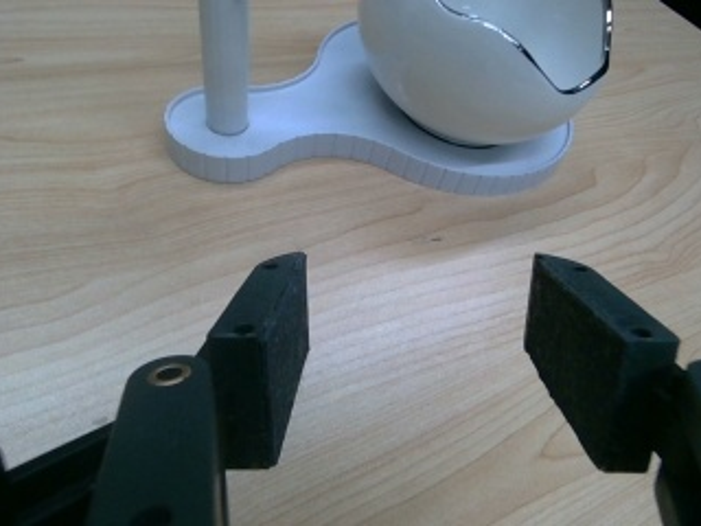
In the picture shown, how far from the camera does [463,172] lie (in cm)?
32.4

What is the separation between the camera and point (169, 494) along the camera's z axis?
0.160ft

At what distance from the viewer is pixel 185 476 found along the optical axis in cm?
5.1

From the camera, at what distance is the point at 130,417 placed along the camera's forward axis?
0.060m

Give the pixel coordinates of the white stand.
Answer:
(281, 136)

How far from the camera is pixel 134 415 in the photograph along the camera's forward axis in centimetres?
6.0

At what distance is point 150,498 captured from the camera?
48 millimetres

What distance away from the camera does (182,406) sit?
61 mm
